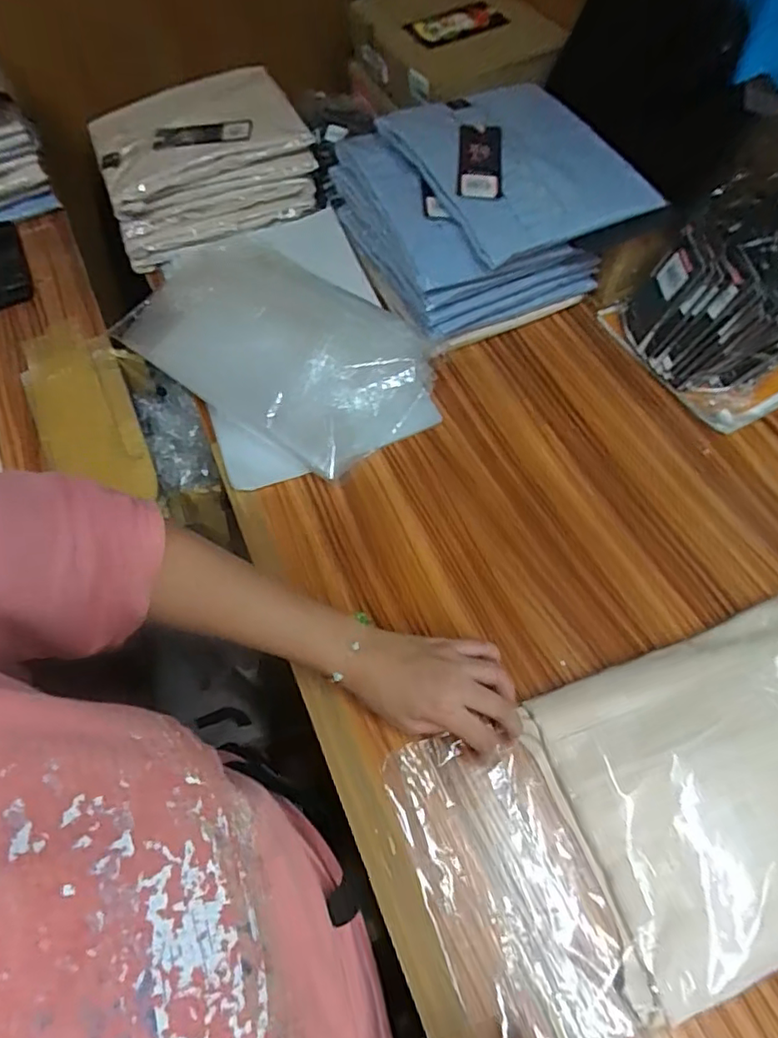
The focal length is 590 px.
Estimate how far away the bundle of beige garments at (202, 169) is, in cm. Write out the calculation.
Endpoints: (109, 198), (307, 126)
Actual size ≈ 27.7 cm
Size in pixels = √((307 − 109)² + (198 − 126)²) = 211 px
Distance = focal length × actual size / size in pixels = 590 × 27.7 / 211 = 77.5 cm
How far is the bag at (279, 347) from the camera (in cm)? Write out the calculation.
Endpoints: (173, 272), (425, 428)
Actual size ≈ 32.0 cm
Size in pixels = √((425 − 173)² + (428 − 272)²) = 296 px
Distance = focal length × actual size / size in pixels = 590 × 32.0 / 296 = 63.8 cm
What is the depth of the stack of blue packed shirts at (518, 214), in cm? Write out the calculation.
Endpoints: (370, 279), (602, 139)
Actual size ≈ 31.4 cm
Size in pixels = √((602 − 370)² + (279 − 139)²) = 271 px
Distance = focal length × actual size / size in pixels = 590 × 31.4 / 271 = 68.4 cm
